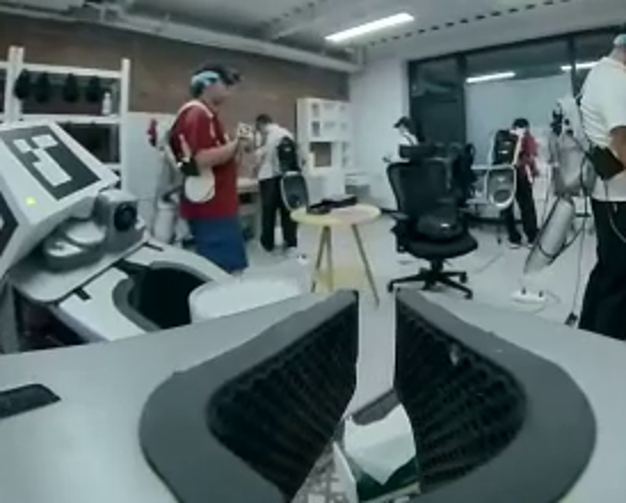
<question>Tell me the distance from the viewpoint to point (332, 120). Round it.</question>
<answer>5.1 m</answer>
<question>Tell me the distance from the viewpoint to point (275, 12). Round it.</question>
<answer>3.7 m</answer>
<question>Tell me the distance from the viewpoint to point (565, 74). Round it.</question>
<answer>3.3 m</answer>
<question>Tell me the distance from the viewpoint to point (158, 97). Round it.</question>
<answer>3.7 m</answer>
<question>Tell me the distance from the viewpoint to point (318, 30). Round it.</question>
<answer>4.1 m</answer>
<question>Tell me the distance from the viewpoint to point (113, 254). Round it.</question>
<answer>0.2 m</answer>
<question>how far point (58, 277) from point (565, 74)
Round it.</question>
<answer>5.0 m</answer>
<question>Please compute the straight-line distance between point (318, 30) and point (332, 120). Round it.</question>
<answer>1.4 m</answer>
